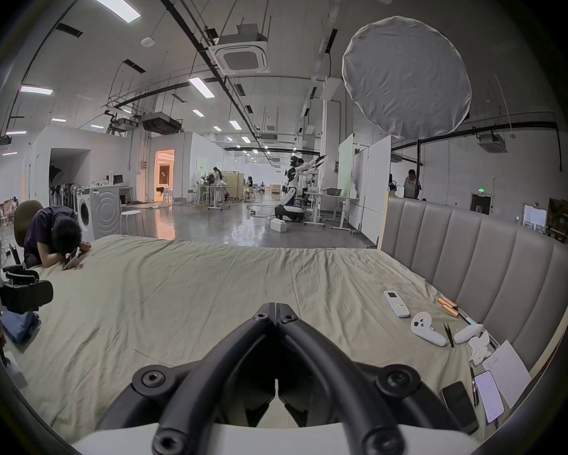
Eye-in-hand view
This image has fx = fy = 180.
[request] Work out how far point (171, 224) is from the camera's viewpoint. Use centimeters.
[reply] 345.6 cm
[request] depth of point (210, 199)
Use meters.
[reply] 5.794 m
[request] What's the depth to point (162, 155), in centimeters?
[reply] 610.0 cm
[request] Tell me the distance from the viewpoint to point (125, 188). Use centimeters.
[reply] 516.9 cm
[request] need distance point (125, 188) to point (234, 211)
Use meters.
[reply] 5.003 m
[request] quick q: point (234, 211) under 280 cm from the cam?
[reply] No
